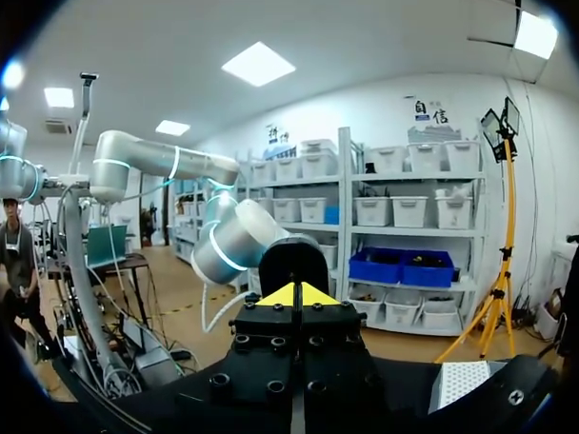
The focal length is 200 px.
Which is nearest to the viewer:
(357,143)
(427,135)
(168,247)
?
(427,135)

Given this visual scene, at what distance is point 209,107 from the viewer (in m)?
2.656

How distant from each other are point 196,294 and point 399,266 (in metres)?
2.309

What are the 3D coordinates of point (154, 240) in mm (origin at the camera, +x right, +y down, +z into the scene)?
(-3901, 693, 4843)

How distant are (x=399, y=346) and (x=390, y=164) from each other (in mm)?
1504

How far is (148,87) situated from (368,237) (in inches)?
133.06

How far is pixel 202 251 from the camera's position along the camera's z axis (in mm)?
340

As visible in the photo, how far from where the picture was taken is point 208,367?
1.064ft

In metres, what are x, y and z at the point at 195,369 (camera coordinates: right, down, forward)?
(-0.669, 1.067, 0.984)

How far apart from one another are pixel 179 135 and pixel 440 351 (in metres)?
5.361

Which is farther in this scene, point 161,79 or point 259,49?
point 161,79

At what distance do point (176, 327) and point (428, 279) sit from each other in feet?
7.072

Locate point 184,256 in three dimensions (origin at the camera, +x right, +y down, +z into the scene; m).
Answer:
(-2.102, 0.793, 3.570)

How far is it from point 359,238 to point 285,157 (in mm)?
1439

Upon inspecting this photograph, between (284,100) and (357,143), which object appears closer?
(357,143)

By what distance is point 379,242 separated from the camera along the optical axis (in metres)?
1.929

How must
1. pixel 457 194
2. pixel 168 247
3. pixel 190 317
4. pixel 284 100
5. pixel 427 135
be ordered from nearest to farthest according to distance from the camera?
pixel 457 194
pixel 427 135
pixel 190 317
pixel 284 100
pixel 168 247

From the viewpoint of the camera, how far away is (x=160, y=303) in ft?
6.083

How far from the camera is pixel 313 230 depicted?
228.4 cm

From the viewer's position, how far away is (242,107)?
9.017 feet

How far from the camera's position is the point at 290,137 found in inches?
100.38

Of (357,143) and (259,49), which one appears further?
(357,143)

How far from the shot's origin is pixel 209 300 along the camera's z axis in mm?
2143
